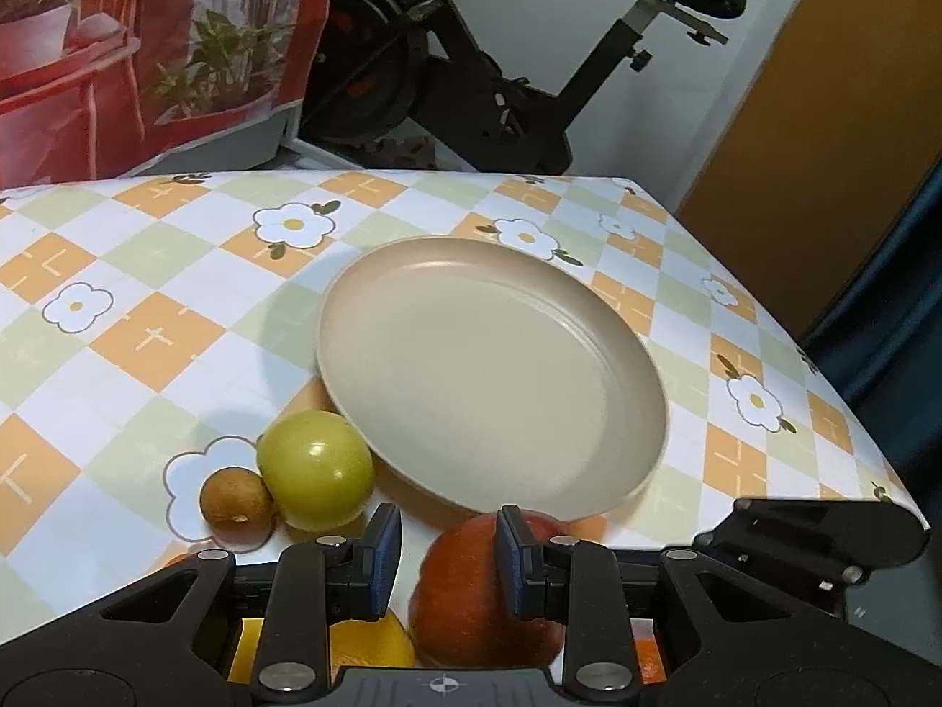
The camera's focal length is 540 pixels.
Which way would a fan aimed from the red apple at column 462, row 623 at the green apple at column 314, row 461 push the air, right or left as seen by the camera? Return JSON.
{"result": "left"}
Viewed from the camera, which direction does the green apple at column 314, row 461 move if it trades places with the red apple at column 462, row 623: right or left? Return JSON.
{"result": "right"}
